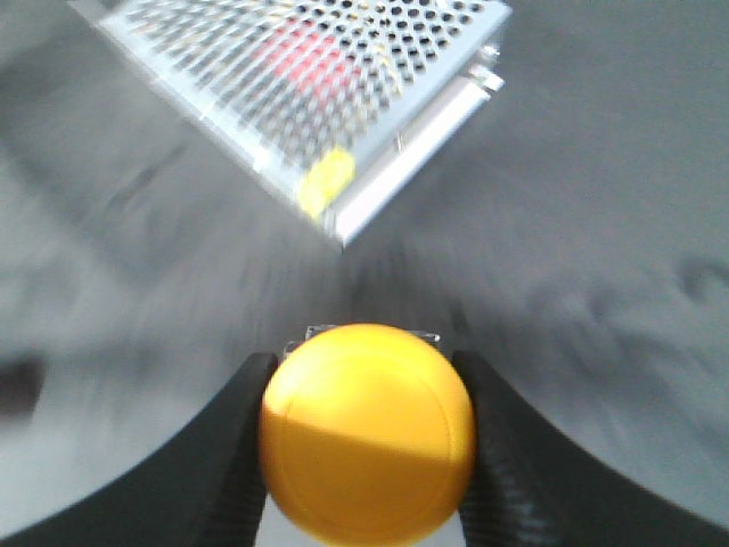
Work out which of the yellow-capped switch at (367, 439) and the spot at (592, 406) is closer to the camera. The yellow-capped switch at (367, 439) is closer to the camera.
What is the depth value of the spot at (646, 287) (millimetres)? Roughly 232 millimetres from the viewpoint.
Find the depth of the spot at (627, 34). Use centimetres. Depth: 27.1 centimetres.
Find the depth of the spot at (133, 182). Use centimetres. About 25.6 centimetres from the camera.
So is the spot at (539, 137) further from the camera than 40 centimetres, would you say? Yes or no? No
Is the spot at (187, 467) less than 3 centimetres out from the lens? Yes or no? No
